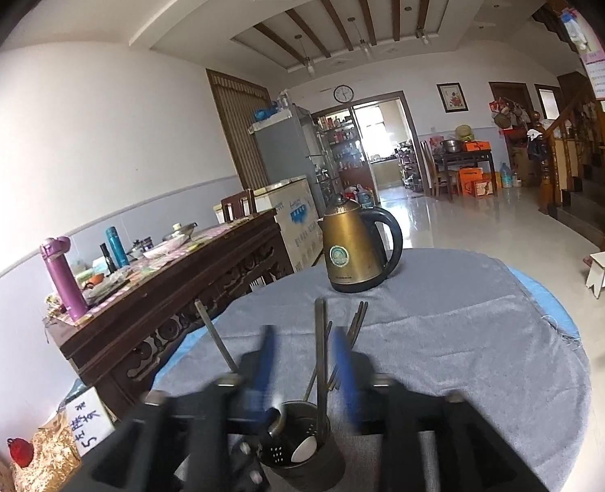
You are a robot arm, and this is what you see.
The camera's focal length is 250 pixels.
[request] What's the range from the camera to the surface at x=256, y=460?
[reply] Approx. 12.5 centimetres
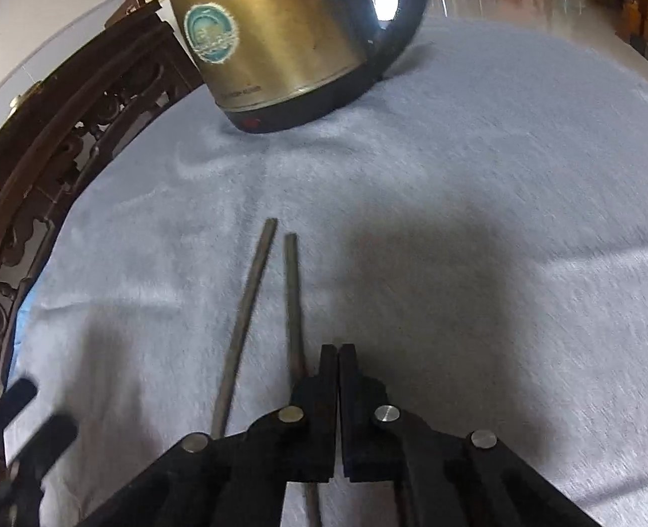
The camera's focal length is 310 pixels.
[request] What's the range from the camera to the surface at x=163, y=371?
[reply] Approx. 15.5 centimetres
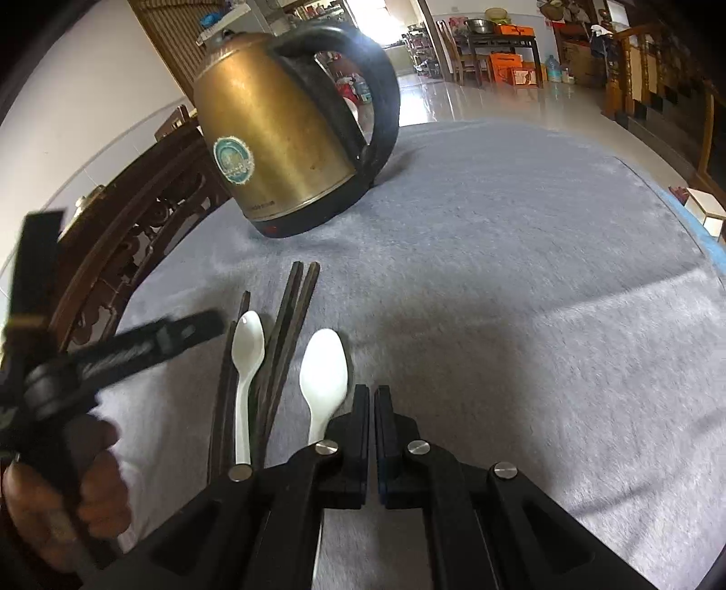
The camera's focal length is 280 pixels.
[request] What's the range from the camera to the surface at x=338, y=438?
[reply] Approx. 8.7 centimetres
